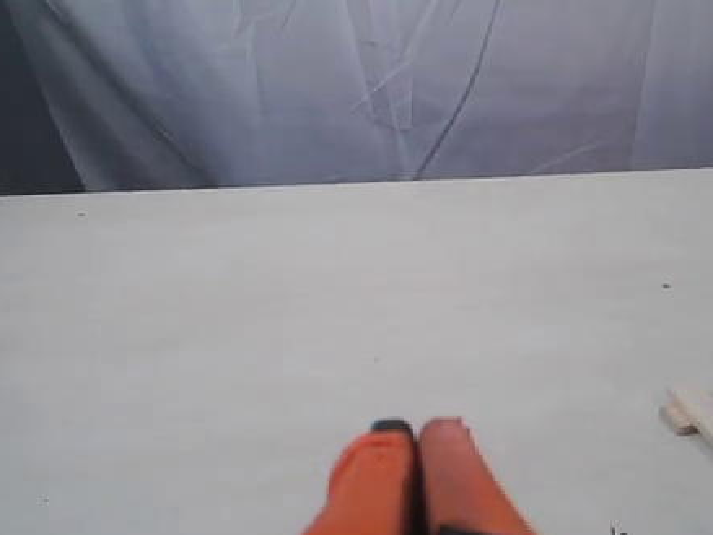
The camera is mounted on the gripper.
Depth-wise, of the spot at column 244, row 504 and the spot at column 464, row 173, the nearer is the spot at column 244, row 504.
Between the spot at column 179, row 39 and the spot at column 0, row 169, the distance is 400 mm.
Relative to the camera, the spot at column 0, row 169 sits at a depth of 1075 mm.
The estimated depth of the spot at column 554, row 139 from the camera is 845 mm.
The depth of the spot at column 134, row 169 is 967 mm.
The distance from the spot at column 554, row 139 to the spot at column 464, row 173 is 102 mm.
